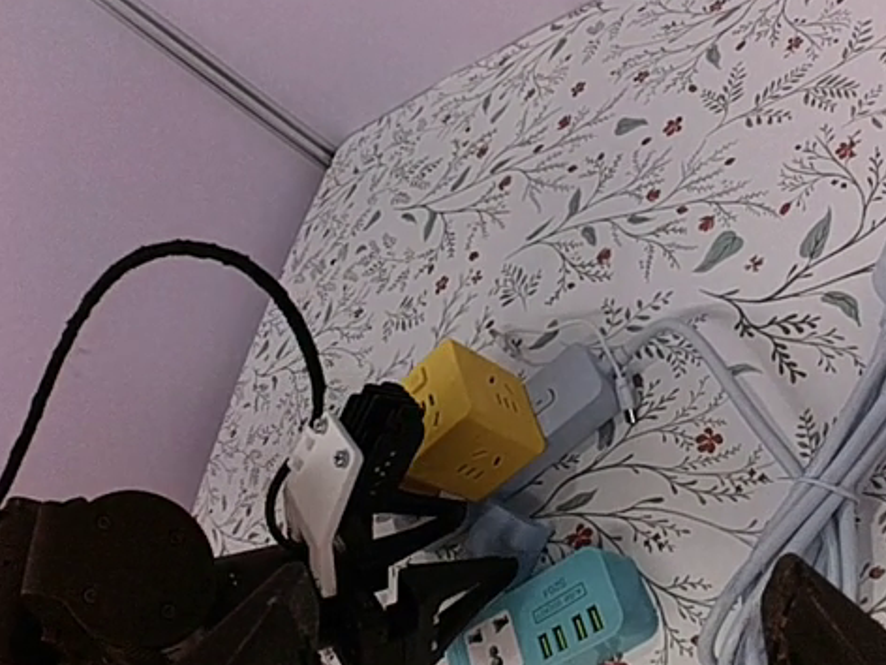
Prompt: What left-right shift would put the TCP in line with the yellow cube? I need it in inches. Answer in a sentence.
Response: The left-right offset of the yellow cube with respect to the end effector is 1.0 inches to the left.

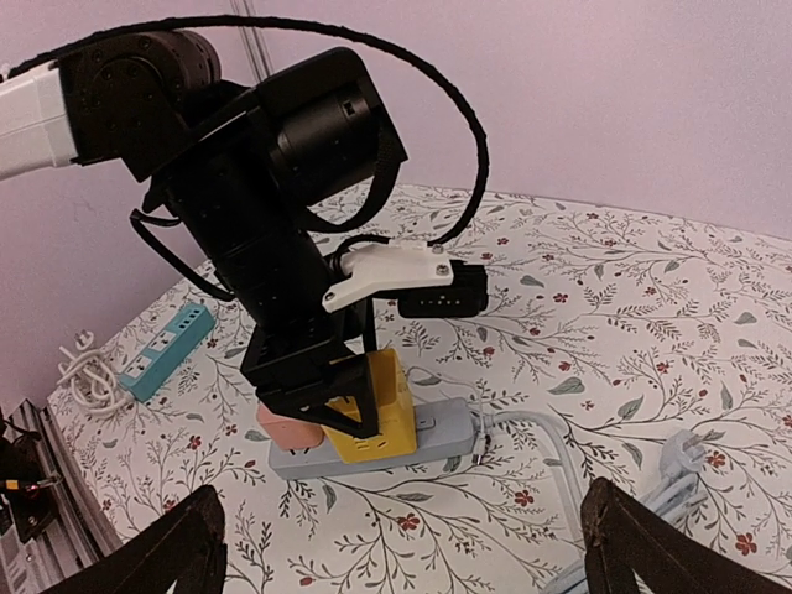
Prompt: What left-right shift would put the TCP in line with the grey power strip? I need it in inches. Answer in a sentence.
Response: The left-right offset of the grey power strip with respect to the end effector is 1.4 inches to the right.

